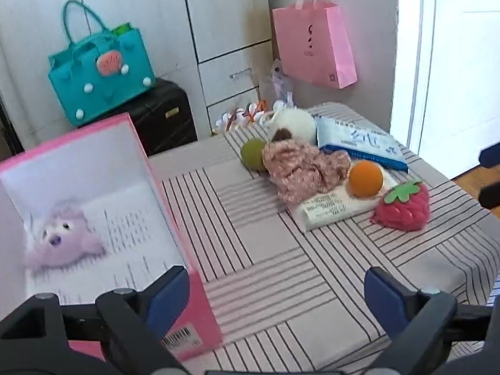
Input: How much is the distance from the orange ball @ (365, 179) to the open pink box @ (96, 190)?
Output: 350 mm
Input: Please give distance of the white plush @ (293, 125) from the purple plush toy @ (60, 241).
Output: 323 mm
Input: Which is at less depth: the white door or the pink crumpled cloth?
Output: the pink crumpled cloth
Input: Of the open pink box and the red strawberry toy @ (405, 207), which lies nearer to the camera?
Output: the red strawberry toy
